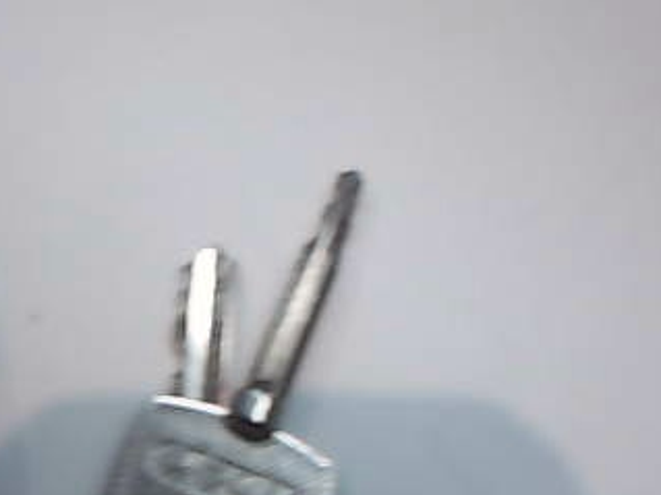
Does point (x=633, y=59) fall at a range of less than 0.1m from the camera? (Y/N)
N

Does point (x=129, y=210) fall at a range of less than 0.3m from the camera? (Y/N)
Y

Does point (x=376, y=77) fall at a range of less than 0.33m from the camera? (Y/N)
Y

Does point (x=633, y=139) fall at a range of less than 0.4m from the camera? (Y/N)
Y

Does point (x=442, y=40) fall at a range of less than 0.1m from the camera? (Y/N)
N

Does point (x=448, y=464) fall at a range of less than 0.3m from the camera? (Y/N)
Y

